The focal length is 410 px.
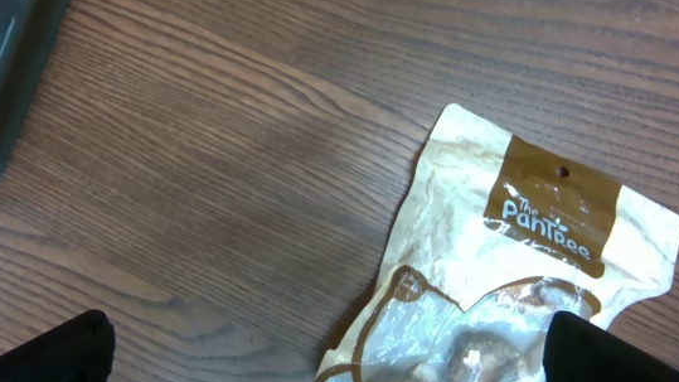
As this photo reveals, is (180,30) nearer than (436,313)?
No

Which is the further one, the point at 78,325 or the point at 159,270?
the point at 159,270

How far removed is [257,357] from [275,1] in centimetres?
22.7

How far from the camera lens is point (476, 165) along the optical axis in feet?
0.78

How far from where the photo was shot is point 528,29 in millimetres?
256

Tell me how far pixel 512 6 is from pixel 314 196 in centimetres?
17.0

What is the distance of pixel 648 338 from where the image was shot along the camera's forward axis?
251mm

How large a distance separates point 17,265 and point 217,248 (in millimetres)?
138

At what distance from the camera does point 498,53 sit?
0.26 metres

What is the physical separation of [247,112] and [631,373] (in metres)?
0.23

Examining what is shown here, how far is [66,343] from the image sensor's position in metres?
0.07

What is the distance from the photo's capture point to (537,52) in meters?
0.26

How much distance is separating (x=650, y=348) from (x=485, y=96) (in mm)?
182

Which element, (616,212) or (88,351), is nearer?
(88,351)

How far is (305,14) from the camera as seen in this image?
10.17 inches

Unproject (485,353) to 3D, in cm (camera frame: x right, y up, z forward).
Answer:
(8.0, -8.9, 22.6)

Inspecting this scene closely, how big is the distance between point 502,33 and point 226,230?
0.21 metres

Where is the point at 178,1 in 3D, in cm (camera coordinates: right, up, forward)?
(-10.5, 12.3, 26.0)

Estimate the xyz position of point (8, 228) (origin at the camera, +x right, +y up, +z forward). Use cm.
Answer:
(-22.2, -2.5, 26.3)

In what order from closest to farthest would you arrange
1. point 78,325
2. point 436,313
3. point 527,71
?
1. point 78,325
2. point 436,313
3. point 527,71

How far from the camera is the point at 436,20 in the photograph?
25.7 centimetres

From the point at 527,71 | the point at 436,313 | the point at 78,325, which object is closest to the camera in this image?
the point at 78,325

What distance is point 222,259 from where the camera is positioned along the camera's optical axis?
25.8 cm
